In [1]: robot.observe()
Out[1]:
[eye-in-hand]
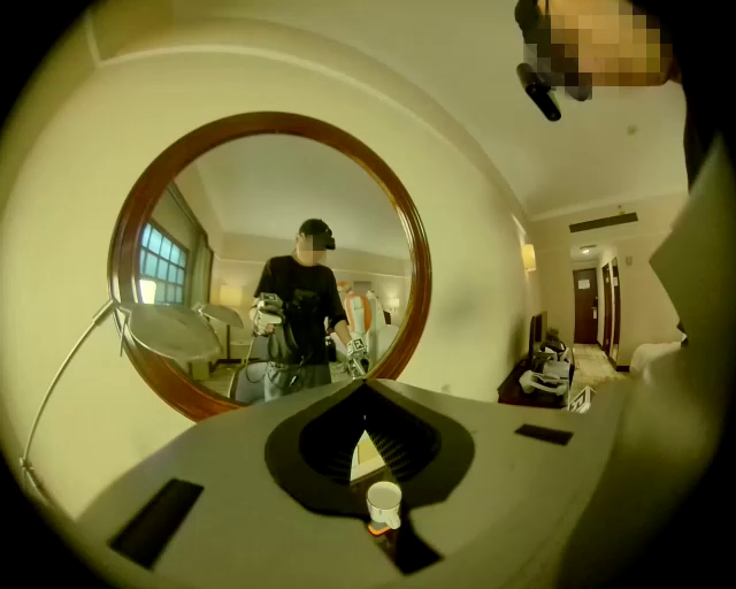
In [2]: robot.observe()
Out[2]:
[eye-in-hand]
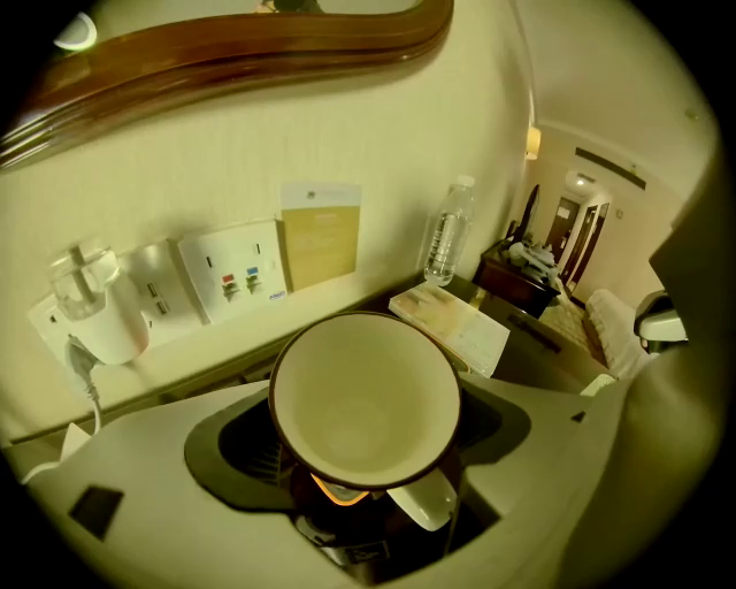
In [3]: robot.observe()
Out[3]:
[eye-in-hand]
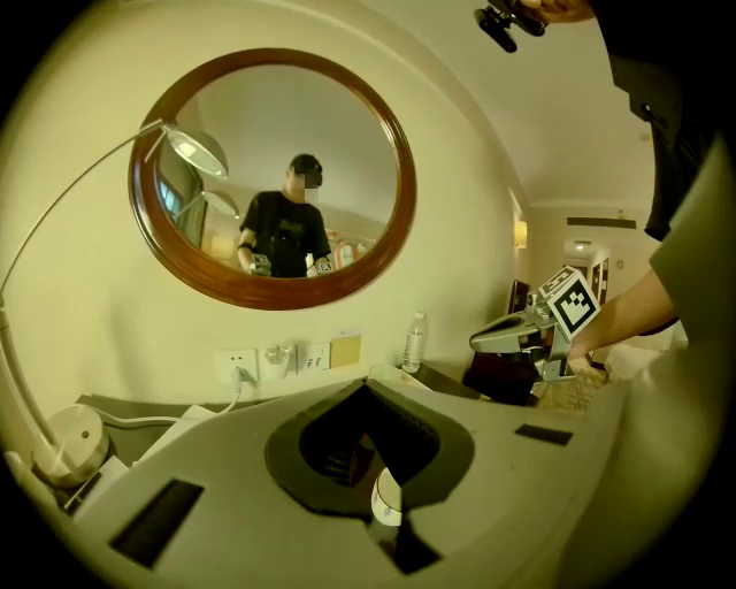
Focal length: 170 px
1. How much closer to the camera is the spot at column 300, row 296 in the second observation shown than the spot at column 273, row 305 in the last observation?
139 millimetres
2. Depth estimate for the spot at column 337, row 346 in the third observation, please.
484 millimetres
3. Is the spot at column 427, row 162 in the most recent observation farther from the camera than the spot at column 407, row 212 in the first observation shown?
Yes
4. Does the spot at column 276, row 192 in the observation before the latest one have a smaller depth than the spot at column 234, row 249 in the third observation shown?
Yes
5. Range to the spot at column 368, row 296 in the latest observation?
522 millimetres
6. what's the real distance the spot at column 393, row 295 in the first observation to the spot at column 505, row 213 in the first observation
1658 millimetres
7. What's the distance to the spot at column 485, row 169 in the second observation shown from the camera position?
438 millimetres
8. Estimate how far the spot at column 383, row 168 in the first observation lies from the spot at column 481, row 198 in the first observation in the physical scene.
904 millimetres
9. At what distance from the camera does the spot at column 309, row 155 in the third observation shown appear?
365 millimetres
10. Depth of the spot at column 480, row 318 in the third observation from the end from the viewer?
763 millimetres
